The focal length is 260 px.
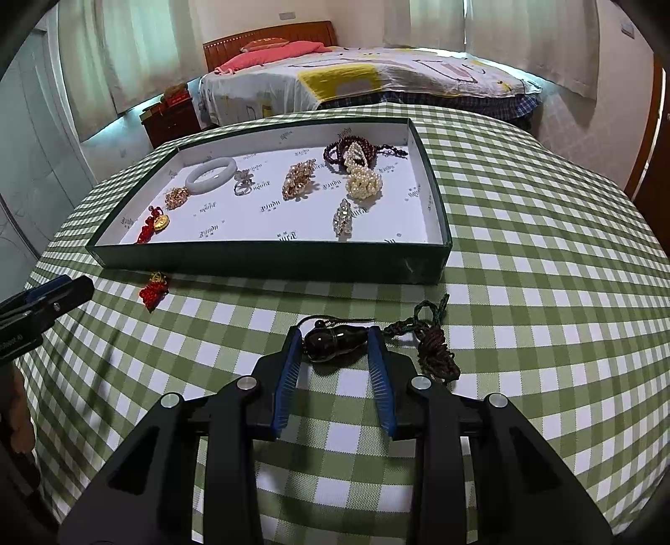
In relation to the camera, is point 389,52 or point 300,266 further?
point 389,52

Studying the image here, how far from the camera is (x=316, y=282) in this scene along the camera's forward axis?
0.536 feet

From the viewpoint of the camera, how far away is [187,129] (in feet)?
5.444

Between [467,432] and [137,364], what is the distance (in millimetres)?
194

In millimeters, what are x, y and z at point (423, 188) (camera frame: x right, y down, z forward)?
(71, -67, 195)

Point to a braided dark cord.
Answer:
[436,348]

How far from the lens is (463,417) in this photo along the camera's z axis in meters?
0.062

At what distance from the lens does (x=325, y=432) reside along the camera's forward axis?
105mm

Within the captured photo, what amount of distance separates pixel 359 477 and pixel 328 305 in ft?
0.319

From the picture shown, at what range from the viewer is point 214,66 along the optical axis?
5.190 feet

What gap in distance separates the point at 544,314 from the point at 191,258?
9.52 inches

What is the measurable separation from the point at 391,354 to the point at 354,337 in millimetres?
31

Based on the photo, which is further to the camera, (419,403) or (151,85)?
(151,85)

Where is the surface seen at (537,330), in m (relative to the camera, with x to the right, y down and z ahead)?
(0.126, 0.037, 0.121)

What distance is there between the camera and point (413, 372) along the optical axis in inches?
3.33

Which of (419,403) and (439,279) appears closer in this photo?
(419,403)

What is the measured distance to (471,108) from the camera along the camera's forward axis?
740 millimetres

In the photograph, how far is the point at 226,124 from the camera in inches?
48.78
